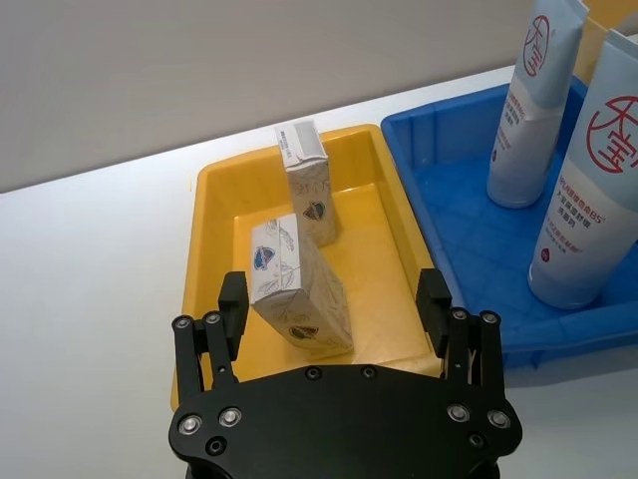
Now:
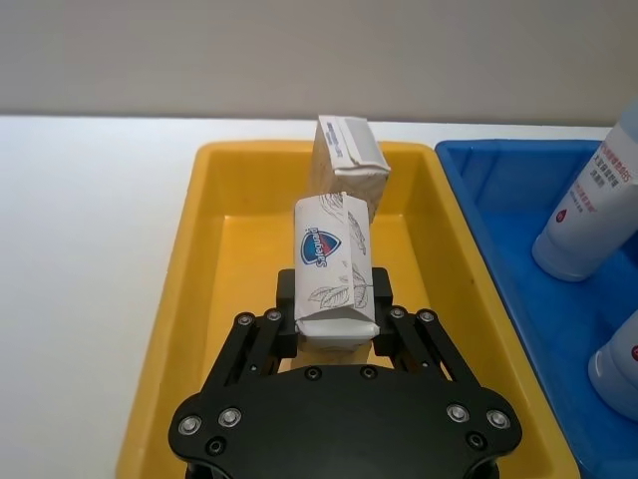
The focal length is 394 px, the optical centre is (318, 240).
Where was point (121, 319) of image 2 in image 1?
[172, 311]
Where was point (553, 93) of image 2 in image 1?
[506, 33]
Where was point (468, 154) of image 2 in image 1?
[410, 121]
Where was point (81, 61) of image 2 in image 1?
[102, 125]
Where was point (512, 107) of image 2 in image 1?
[470, 57]
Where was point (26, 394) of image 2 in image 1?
[122, 371]
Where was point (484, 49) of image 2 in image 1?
[424, 17]
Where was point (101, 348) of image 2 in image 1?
[162, 333]
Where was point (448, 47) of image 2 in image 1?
[389, 25]
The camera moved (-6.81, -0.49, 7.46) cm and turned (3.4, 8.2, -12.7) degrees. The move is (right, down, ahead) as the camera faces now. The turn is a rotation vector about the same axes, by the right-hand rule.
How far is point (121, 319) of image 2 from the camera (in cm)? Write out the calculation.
Match in image 1: (172, 311)
Lens distortion: small
Corrected for the turn = (172, 311) rotated by (-3.4, -8.2, 12.7) degrees = (86, 298)
Shift in x = 86 − 121 = -35 px
Pixels from centre = 86 − 318 = -232 px
Depth = (focal length × move right − pixels from centre × move ahead) / shift = (394 × (-6.81) − (-232) × 7.46) / (-35) = (-2683.14 − (-1730.72)) / (-35) = -952.42 / (-35) = 27.2 cm
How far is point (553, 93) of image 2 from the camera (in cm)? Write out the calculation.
Match in image 1: (506, 33)
Lens distortion: small
Corrected for the turn = (506, 33) rotated by (-3.4, -8.2, 12.7) degrees = (472, 109)
Shift in x = 472 − 553 = -81 px
Pixels from centre = 472 − 318 = 154 px
Depth = (focal length × move right − pixels from centre × move ahead) / shift = (394 × (-6.81) − 154 × 7.46) / (-81) = (-2683.14 − 1148.84) / (-81) = -3831.98 / (-81) = 47.3 cm
